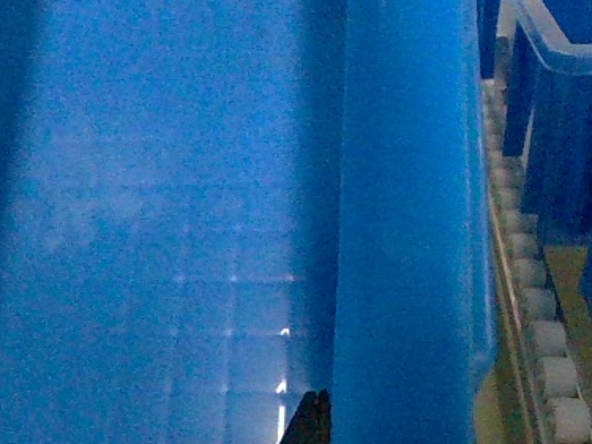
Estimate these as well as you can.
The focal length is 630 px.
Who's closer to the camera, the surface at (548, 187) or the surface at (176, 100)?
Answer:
The surface at (176, 100).
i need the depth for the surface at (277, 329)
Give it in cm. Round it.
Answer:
24 centimeters.
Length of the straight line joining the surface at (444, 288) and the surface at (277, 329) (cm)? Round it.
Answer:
17 centimeters.
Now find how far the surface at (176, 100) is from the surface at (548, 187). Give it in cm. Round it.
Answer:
33 centimeters.
